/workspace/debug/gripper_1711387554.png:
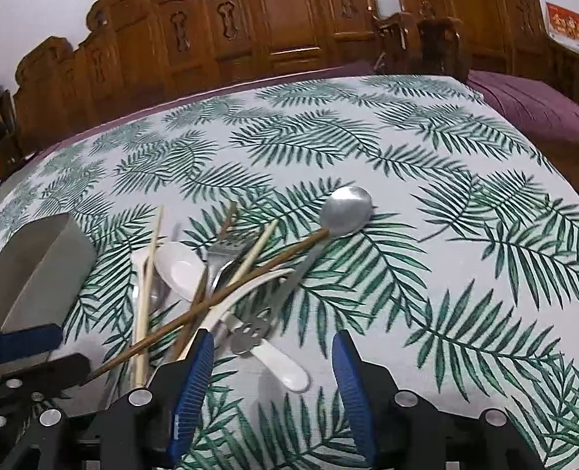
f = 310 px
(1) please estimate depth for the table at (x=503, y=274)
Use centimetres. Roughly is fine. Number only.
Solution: 19
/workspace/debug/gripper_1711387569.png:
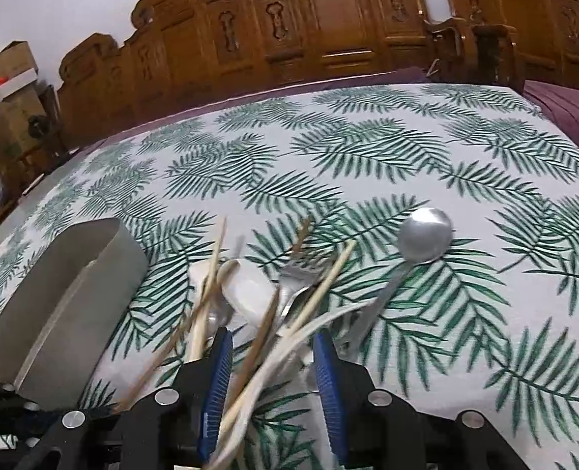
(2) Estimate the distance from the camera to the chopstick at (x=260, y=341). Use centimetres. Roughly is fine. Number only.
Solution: 18
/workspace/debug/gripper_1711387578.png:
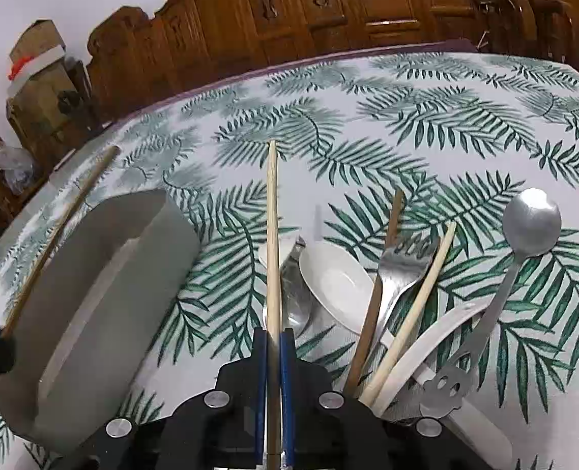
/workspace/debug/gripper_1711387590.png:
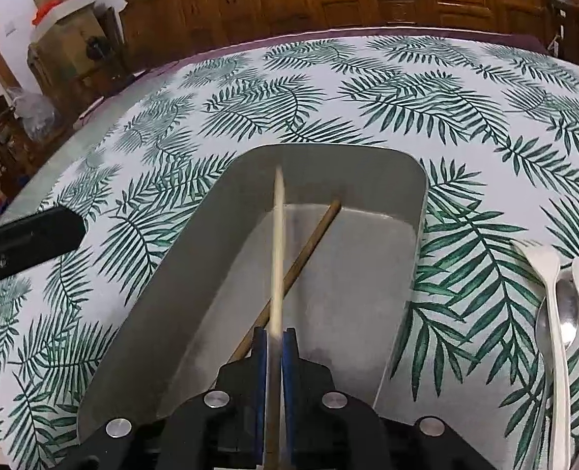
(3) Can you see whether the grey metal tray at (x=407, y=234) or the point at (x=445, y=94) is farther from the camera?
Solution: point at (x=445, y=94)
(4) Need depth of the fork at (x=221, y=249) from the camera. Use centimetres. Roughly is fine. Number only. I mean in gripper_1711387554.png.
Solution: 23
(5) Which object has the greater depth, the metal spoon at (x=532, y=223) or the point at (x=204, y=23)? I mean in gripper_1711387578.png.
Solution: point at (x=204, y=23)
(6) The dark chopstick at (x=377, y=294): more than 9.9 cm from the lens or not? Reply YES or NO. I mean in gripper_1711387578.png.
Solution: YES.
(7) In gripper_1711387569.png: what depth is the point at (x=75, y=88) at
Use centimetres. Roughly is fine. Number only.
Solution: 146
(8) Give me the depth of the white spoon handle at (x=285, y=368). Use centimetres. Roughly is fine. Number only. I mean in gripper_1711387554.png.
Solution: 17
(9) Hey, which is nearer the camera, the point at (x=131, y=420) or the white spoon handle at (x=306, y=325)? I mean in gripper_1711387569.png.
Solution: point at (x=131, y=420)
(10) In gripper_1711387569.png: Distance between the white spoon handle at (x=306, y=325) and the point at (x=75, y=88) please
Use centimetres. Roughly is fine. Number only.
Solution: 209
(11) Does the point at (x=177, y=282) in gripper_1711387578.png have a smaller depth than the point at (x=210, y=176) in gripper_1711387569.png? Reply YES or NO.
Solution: YES.
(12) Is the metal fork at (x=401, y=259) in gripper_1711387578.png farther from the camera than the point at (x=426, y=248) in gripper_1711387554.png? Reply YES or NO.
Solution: NO.
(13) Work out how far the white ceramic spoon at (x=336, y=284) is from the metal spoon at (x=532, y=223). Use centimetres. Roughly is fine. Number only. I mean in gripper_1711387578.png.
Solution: 13
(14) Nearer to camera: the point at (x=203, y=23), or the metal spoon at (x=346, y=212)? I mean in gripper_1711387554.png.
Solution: metal spoon at (x=346, y=212)
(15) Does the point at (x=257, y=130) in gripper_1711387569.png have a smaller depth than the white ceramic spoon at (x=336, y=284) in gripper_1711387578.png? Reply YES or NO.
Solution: NO.
